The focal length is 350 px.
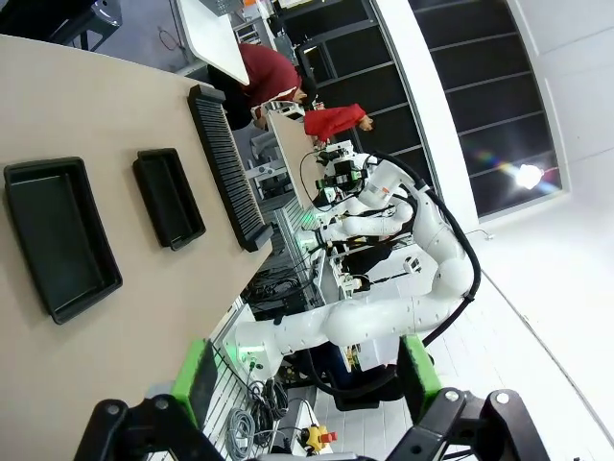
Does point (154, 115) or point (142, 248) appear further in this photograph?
point (154, 115)

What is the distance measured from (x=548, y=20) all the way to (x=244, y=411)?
5.329m

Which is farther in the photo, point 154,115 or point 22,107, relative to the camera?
point 154,115

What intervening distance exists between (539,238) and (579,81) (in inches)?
85.42

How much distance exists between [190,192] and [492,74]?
507.6cm

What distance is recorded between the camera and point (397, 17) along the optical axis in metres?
4.147

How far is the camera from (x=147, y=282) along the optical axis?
0.526m

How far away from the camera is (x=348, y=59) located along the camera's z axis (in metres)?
4.514

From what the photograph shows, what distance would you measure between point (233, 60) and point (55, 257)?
1278 mm

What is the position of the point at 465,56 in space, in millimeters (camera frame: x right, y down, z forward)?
(2287, -2580, 4166)

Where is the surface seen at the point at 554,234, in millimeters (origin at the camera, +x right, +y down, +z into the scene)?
(3116, -9, 3598)

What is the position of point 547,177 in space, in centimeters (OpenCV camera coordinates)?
(369.8, -89.6, 438.7)

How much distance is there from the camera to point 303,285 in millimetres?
2197

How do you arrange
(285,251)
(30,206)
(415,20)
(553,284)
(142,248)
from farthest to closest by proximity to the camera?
(415,20) → (553,284) → (285,251) → (142,248) → (30,206)

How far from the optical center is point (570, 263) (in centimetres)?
300.1

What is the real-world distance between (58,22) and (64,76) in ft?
3.111

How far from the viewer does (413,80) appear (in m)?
4.378

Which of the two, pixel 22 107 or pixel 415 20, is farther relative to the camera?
pixel 415 20

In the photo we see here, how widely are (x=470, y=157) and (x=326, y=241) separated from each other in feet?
11.200

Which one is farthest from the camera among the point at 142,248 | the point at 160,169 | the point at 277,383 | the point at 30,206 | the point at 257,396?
the point at 277,383

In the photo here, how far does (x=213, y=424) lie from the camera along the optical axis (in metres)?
0.771

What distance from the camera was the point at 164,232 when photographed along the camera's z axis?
0.581 metres

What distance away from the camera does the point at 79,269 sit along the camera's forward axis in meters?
0.387
